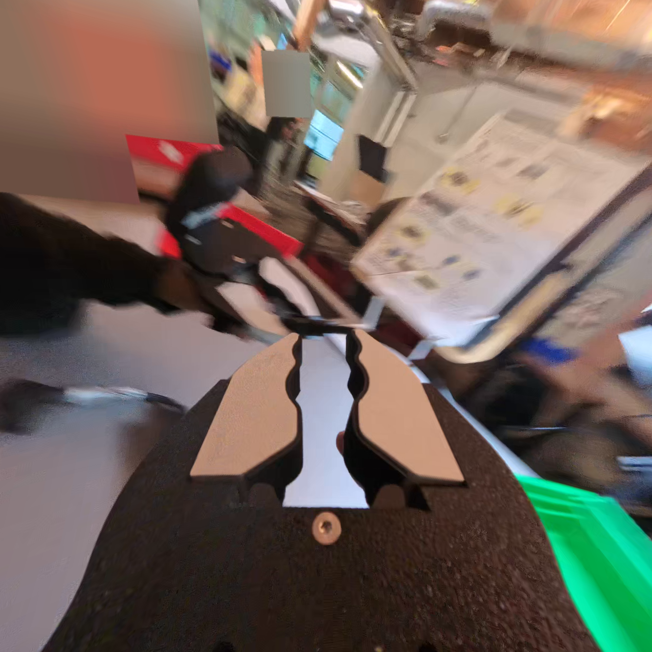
- Find the depth of the spot at (542, 453).
- 212 centimetres
- what depth is the spot at (528, 53) at
- 294 centimetres
- Assess if the spot at (604, 346) is at a larger distance from the camera than the spot at (627, 77). (Y/N)
- N
- Find the real distance, not the image one, between the spot at (528, 53) and the spot at (542, 453).
- 403 centimetres
- What's the distance from my viewpoint to the spot at (206, 368)?
- 41 centimetres
